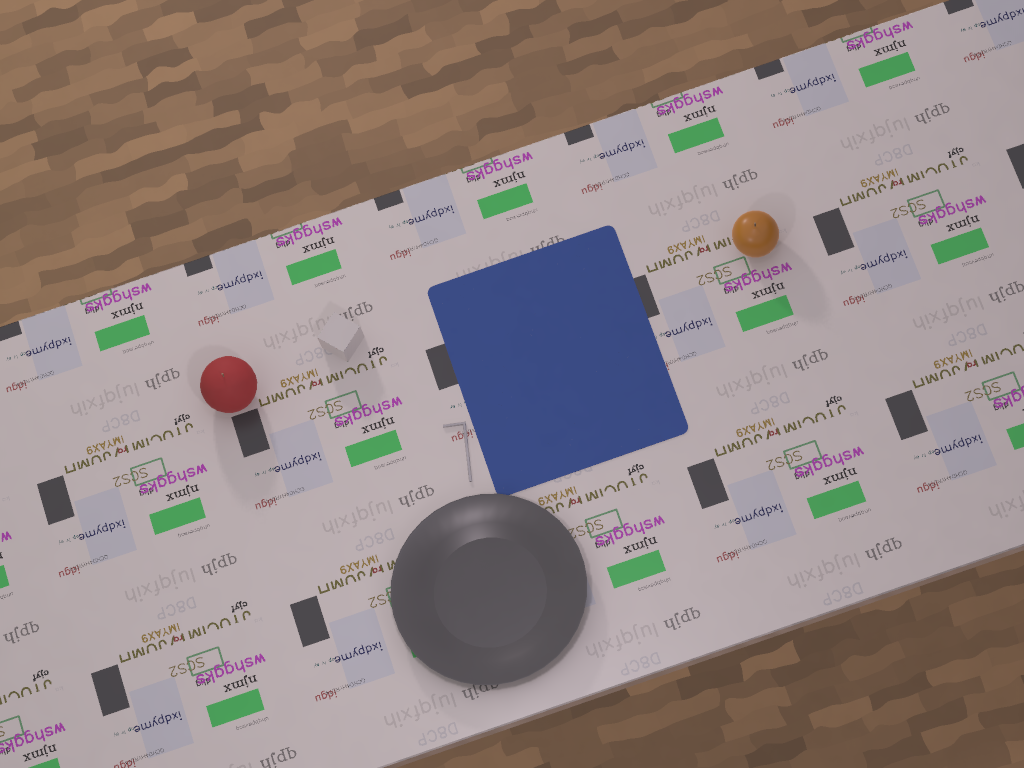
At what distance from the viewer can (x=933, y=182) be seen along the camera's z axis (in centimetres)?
414.4

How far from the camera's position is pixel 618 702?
484.9 centimetres

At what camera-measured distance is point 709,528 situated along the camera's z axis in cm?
401.6

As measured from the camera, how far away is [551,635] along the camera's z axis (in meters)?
3.98

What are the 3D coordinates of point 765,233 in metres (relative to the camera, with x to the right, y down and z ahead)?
(0.348, -0.206, 4.085)

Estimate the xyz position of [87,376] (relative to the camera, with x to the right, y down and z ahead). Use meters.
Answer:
(-0.596, -0.011, 4.179)

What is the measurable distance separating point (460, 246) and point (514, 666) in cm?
61.5

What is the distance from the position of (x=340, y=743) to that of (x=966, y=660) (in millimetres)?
1280

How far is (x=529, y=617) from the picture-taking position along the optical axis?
4.00 meters

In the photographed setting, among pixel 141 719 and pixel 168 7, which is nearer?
pixel 141 719

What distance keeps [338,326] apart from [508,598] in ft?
1.48

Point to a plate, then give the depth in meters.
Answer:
(488, 589), 4.016 meters

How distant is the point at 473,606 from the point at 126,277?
1410 mm

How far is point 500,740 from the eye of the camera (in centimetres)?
484.9

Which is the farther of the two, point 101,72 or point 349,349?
point 101,72

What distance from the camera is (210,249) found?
204.01 inches

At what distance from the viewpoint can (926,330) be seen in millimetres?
4075
